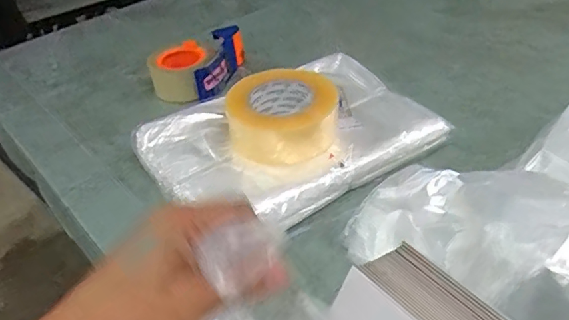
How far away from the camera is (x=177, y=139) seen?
1.932ft

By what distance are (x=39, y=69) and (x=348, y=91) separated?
1.995 feet

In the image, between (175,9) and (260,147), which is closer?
(260,147)

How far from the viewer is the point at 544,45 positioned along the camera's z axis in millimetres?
835

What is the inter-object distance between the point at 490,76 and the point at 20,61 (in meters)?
0.854

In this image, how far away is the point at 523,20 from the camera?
92.0 centimetres

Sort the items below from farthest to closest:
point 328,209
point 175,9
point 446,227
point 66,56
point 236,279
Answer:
point 175,9, point 66,56, point 328,209, point 446,227, point 236,279

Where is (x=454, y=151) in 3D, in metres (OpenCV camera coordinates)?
(0.213, -0.011, 0.600)

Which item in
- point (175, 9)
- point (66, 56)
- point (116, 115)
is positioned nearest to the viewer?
point (116, 115)

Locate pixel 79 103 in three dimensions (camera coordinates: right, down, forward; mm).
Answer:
(-320, -89, 751)

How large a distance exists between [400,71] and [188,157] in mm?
378

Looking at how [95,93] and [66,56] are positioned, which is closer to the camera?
[95,93]

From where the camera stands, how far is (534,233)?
1.166 feet

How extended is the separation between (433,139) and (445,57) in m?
0.280

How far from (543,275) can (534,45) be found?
628 millimetres

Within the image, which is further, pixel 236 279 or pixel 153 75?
pixel 153 75

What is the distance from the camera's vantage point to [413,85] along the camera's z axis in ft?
2.379

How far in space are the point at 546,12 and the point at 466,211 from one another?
2.329 feet

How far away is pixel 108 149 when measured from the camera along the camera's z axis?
663mm

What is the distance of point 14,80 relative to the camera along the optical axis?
36.33 inches

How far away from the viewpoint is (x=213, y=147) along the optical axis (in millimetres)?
582

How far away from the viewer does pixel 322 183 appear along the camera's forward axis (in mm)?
529

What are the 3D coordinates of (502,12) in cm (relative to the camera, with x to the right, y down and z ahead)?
(43.3, -29.3, 95.4)
